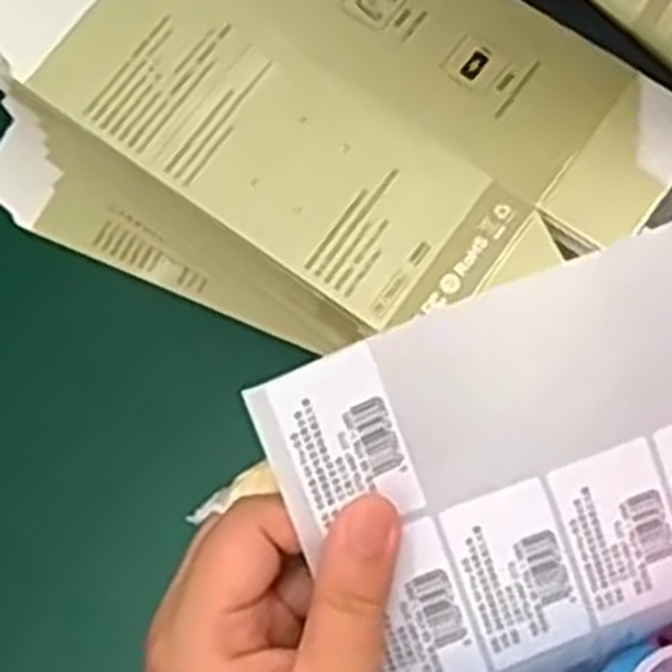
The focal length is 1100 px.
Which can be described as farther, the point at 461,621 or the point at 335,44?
the point at 335,44

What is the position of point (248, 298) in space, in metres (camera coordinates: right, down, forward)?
(-0.031, -0.013, 0.394)

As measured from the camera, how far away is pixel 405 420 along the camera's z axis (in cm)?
30.1

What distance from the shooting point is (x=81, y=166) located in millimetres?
414

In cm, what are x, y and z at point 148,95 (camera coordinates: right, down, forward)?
(-6.1, -7.8, 36.0)

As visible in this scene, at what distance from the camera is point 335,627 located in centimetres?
28.4

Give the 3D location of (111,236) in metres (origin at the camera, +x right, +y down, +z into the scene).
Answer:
(-0.080, -0.036, 0.404)

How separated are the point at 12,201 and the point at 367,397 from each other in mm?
183

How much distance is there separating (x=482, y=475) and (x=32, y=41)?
0.208 metres

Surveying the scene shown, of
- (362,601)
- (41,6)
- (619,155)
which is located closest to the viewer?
(362,601)

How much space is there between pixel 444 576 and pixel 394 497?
0.089ft

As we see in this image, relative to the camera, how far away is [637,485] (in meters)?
0.304

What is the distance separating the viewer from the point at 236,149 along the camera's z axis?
35.2cm

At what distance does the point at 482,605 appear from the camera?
12.16 inches

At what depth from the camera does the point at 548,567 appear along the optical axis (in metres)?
0.308

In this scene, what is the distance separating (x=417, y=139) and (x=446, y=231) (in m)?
0.032

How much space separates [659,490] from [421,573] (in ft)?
0.232

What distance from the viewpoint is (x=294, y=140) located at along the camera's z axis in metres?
0.350

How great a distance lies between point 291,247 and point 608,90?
11.4cm

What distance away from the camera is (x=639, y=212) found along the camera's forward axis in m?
0.334

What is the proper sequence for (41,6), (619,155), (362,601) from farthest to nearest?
1. (41,6)
2. (619,155)
3. (362,601)

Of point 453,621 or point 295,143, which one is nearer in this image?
point 453,621

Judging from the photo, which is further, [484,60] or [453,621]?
[484,60]
